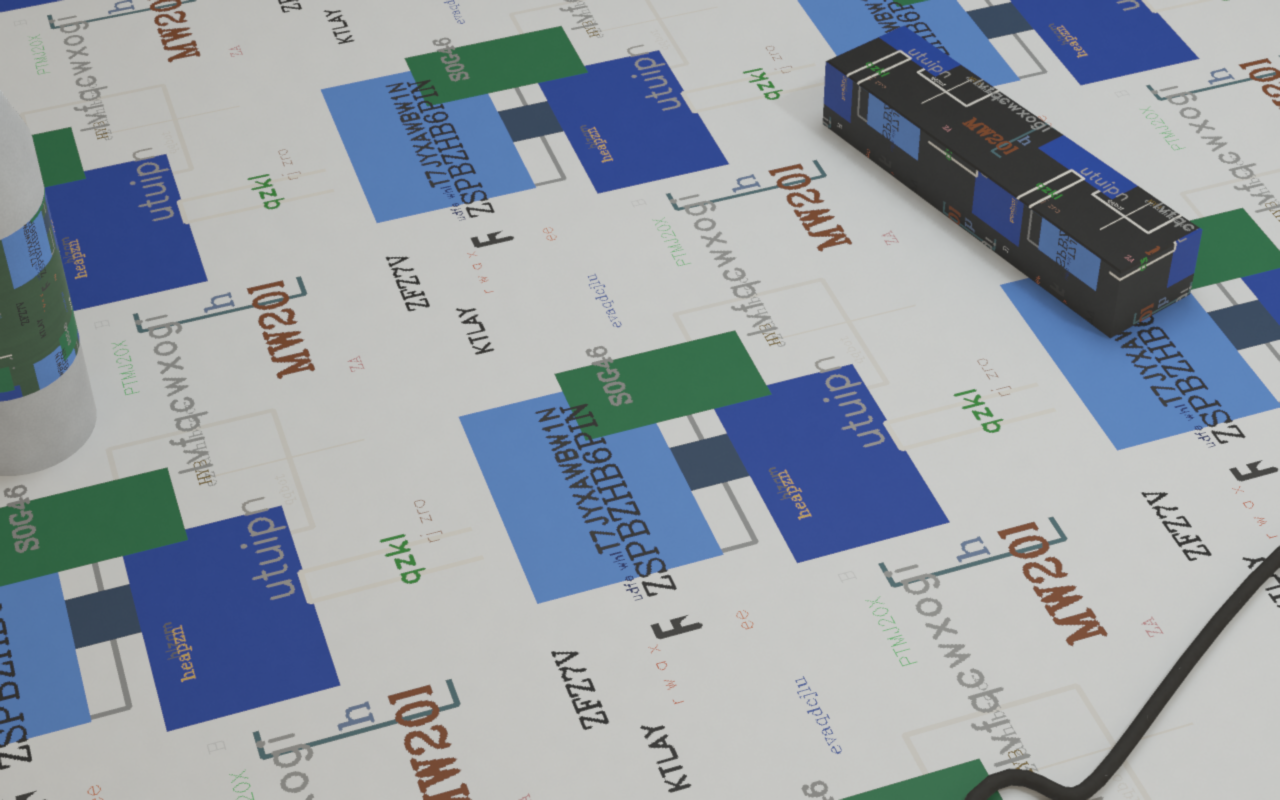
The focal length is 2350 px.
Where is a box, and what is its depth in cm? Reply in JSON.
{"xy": [1011, 180], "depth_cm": 100.4}
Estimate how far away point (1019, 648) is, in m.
0.861
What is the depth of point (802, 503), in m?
0.917
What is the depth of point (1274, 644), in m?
0.861
